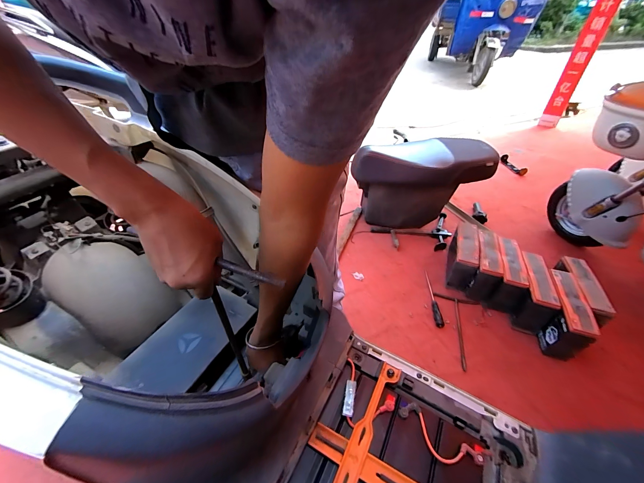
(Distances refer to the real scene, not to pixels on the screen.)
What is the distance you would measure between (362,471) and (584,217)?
63.56 inches

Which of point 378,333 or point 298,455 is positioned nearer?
point 298,455

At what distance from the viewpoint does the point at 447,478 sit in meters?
0.423

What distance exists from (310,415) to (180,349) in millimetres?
266

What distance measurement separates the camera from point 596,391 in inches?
34.22

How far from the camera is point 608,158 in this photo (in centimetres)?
196.5

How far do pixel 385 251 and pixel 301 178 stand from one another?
1212 mm

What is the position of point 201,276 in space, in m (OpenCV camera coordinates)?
(-0.111, 0.032, 0.255)

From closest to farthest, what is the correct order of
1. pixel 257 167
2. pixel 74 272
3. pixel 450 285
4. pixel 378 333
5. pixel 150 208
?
pixel 150 208 < pixel 257 167 < pixel 74 272 < pixel 378 333 < pixel 450 285

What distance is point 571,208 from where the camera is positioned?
4.654 ft

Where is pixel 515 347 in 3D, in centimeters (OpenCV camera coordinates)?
(69.9, 38.0, 99.1)

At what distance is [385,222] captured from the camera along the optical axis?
1503 millimetres

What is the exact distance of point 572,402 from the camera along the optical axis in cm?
82.7

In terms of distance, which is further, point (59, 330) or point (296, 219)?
point (59, 330)

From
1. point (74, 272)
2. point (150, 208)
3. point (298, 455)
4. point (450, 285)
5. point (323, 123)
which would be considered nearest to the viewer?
point (323, 123)

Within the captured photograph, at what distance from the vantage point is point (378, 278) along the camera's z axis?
1.252 meters

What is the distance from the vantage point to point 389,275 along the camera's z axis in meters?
1.263

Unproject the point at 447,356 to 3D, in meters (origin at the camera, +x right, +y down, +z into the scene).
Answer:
(0.436, 0.399, 0.958)

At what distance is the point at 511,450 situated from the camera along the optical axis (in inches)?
18.53

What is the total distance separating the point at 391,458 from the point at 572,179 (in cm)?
166.1

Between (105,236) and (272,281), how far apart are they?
1.605 ft

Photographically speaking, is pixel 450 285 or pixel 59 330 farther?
pixel 450 285

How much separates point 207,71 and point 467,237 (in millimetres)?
1173
